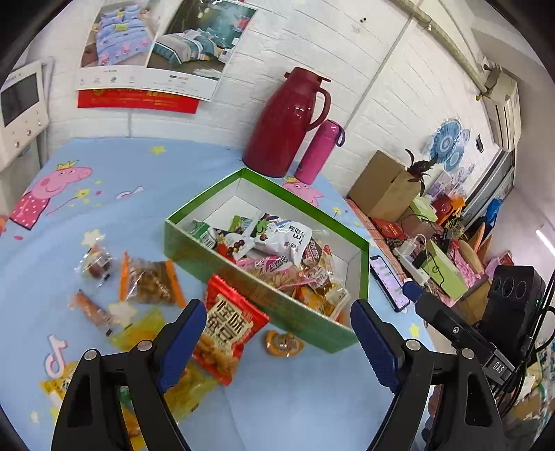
Give me the depth of the small orange sweet located at <283, 343>. In metres, please.
0.259 m
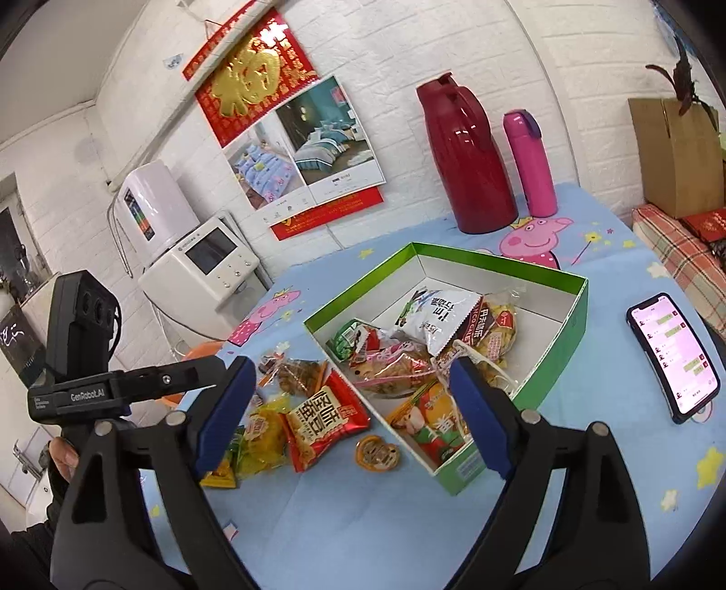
Give me the depth of the red packet located at <324, 420>. In metres, please.
0.280 m
